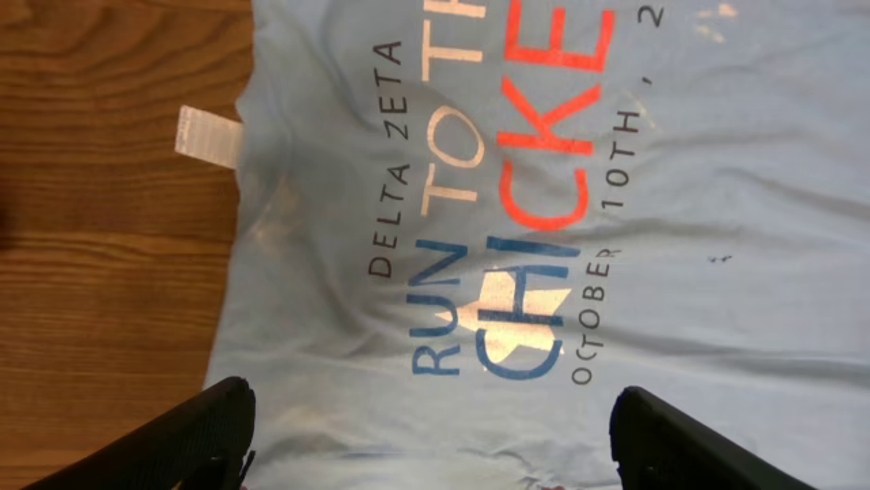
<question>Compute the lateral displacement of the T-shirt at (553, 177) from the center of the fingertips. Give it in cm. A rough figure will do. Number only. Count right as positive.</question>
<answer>7</answer>
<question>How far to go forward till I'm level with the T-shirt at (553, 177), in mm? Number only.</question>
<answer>182</answer>
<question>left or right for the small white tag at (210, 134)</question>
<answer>left</answer>
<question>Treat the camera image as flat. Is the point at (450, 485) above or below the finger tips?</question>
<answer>below</answer>
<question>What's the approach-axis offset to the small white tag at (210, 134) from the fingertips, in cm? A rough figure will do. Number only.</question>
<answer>18</answer>
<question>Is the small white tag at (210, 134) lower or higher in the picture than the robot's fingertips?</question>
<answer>higher</answer>
